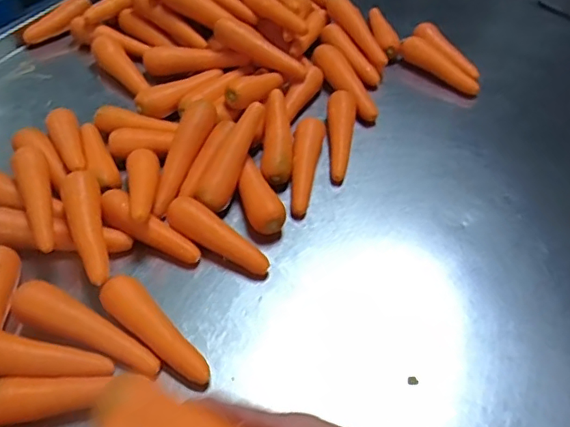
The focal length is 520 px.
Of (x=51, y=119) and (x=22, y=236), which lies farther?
(x=51, y=119)

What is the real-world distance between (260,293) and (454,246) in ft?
0.869

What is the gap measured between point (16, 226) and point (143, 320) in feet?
0.722

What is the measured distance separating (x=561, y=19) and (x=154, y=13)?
749 mm

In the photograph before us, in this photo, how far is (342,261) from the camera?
683 millimetres

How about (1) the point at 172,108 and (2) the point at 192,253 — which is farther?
(1) the point at 172,108

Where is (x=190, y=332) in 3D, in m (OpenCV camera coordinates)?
(-0.109, 0.137, 0.602)

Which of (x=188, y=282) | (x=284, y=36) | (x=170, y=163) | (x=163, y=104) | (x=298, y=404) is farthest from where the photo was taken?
(x=284, y=36)

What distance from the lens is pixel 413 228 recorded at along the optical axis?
70.8cm

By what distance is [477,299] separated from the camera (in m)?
0.637

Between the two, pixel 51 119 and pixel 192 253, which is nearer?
pixel 192 253

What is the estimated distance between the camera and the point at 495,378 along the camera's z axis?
57.1 cm

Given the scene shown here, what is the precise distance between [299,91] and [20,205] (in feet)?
1.440

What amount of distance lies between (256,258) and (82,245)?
0.206 meters

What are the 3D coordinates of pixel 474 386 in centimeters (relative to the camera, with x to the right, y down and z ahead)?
(20.5, 18.7, 56.4)

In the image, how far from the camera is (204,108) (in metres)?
0.738

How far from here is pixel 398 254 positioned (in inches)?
26.97

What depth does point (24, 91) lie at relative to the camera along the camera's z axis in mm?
886

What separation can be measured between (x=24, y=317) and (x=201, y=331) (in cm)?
19.7

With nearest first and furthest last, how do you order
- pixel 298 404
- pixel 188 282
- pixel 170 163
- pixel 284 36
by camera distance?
pixel 298 404, pixel 188 282, pixel 170 163, pixel 284 36

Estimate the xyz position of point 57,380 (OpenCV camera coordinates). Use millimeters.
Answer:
(-229, 168, 526)

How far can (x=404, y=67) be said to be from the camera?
0.926 metres

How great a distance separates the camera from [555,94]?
2.848ft
